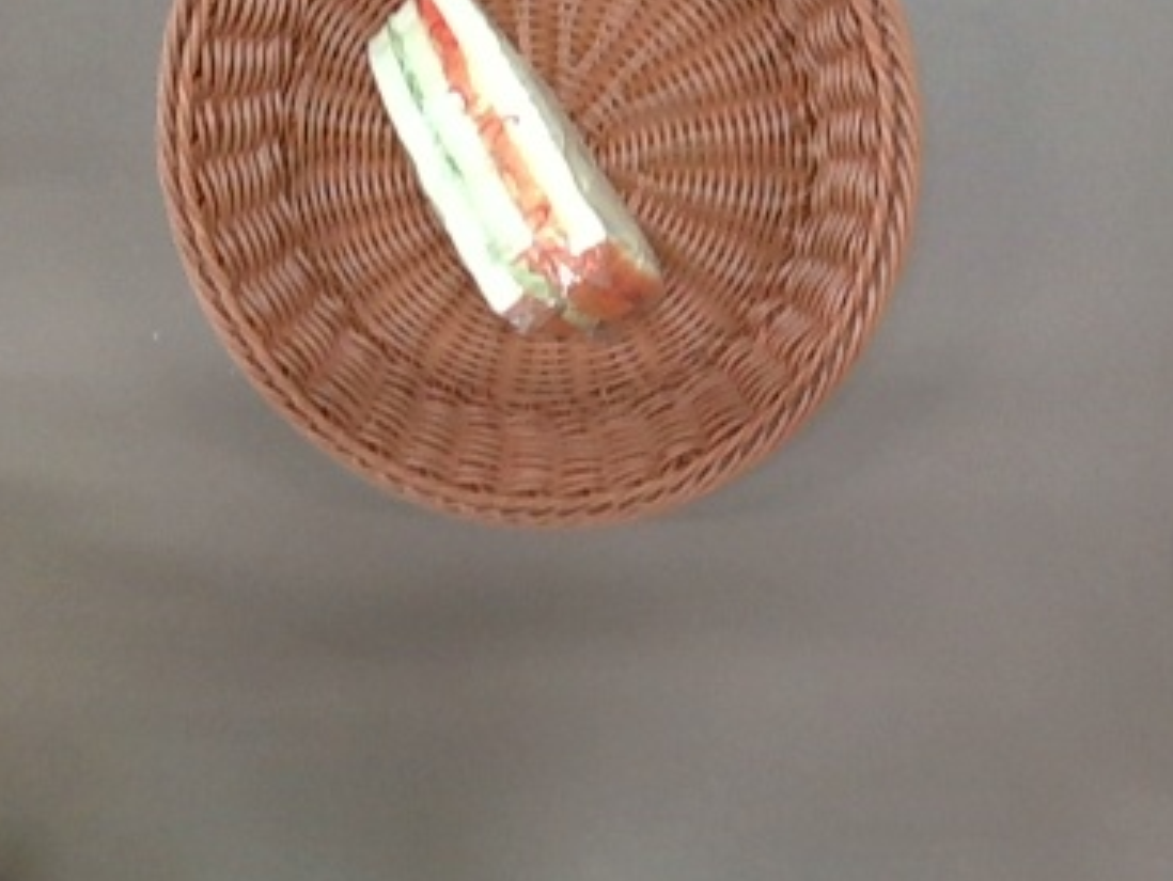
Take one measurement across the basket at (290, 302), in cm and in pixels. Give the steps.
Real size ≈ 29.2 cm
Edges: (158, 155), (918, 155)
Size in the image = 918 - 158 = 760 px
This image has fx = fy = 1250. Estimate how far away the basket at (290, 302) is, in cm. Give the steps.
Distance = focal length × real size / size in the image = 1250 × 29.2 / 760 = 48.0 cm
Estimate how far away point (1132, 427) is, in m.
0.571
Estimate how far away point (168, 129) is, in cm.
47.3
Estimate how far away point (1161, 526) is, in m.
0.590
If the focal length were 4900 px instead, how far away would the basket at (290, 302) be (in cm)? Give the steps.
Distance = focal length × real size / size in the image = 4900 × 29.2 / 760 = 188.3 cm
